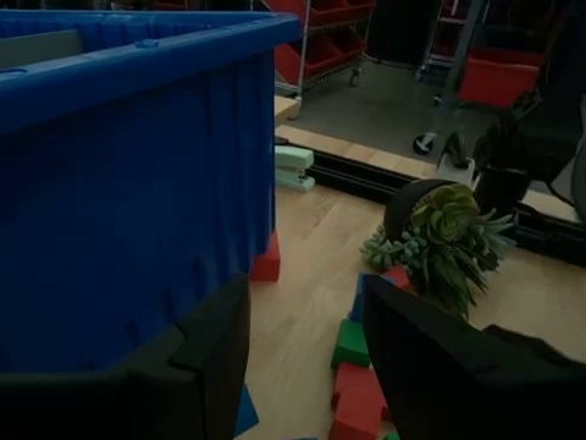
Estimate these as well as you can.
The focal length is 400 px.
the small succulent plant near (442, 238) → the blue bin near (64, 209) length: 339mm
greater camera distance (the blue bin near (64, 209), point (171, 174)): point (171, 174)
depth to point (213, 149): 245mm
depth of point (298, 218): 516mm
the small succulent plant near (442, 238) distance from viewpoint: 394mm
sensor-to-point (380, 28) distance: 3760mm
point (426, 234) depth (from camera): 399mm
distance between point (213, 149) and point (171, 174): 42mm
